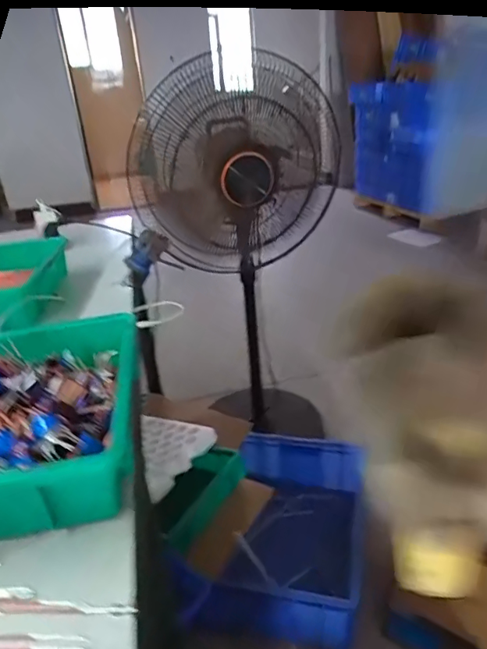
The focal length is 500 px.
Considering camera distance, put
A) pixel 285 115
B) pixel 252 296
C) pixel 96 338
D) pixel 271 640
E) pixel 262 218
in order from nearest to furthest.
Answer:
pixel 96 338, pixel 271 640, pixel 285 115, pixel 262 218, pixel 252 296

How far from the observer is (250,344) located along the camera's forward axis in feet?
5.492

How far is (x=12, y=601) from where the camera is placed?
38.1cm

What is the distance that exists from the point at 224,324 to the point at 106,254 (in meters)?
0.413

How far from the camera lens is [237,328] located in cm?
160.4

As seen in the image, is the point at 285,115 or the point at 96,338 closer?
the point at 96,338

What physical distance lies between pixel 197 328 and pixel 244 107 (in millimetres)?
672

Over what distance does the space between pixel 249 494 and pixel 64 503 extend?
0.930m

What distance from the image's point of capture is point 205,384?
180.8cm

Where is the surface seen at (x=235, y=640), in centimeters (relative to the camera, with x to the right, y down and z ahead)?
(-1.7, 64.1, 102.1)

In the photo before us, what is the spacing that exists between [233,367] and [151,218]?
608 mm

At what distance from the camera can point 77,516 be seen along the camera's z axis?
1.406 ft

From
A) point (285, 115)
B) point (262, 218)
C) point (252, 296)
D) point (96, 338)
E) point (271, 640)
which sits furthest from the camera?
point (252, 296)

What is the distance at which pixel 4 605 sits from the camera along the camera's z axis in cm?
37.7

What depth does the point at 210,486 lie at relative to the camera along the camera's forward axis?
127.4 centimetres

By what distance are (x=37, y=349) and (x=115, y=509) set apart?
0.297 m

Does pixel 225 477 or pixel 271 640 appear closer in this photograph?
pixel 271 640

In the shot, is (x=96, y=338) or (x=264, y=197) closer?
(x=96, y=338)

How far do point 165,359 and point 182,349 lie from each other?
0.287ft

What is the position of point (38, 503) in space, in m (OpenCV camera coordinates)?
(-0.165, 0.145, 0.407)

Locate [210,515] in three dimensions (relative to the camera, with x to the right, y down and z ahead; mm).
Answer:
(-84, 482, 1273)

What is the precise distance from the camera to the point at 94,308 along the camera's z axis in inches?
40.69

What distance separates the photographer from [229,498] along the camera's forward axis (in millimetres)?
1281
